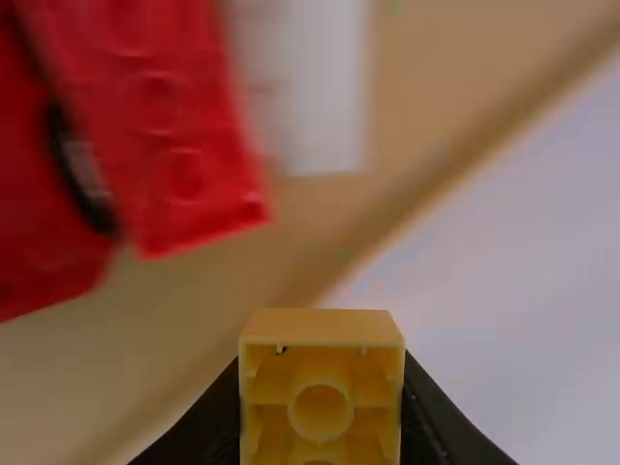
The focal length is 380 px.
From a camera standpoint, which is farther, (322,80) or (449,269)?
(449,269)

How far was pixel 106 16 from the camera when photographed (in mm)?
71

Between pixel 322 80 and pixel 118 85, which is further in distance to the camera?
pixel 322 80

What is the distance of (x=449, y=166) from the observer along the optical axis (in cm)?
11.7

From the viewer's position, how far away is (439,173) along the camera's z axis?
11.7 cm

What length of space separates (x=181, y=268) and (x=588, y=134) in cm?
14.4

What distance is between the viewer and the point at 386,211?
116mm

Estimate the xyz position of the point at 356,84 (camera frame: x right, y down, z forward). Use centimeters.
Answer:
(1.1, -4.1, 10.3)

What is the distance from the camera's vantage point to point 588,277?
152 mm

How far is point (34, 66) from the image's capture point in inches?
2.80

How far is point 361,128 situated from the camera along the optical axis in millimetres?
106

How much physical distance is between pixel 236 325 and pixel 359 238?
0.04 metres

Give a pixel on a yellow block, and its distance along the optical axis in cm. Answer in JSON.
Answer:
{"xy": [322, 328], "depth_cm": 8.0}

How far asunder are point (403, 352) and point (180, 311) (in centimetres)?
6.4

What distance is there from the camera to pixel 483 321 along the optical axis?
5.59 inches

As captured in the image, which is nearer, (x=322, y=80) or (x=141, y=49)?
(x=141, y=49)

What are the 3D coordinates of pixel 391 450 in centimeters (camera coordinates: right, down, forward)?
(1.5, 4.5, 7.9)

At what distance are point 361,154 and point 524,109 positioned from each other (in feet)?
0.19
